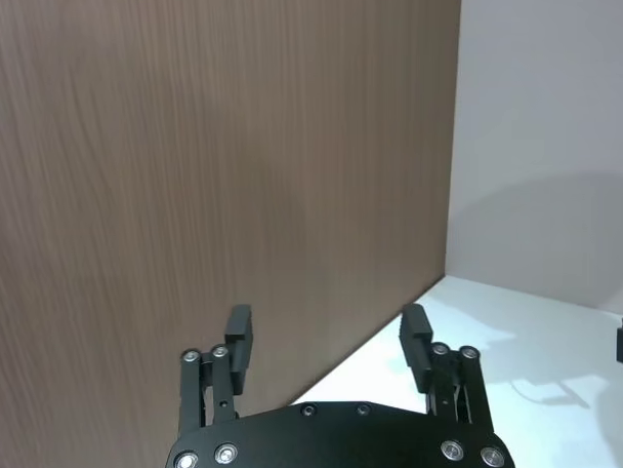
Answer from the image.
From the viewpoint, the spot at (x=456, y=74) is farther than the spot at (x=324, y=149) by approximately 25.9 cm.
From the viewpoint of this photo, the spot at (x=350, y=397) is 50.5 cm away.
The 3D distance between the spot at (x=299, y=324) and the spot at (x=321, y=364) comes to 9.0 cm.
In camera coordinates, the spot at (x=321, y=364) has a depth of 54.4 cm.
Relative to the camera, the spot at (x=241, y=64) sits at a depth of 35.6 cm.
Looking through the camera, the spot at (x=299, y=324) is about 49.1 cm away.
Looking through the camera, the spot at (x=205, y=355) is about 16.0 cm away.
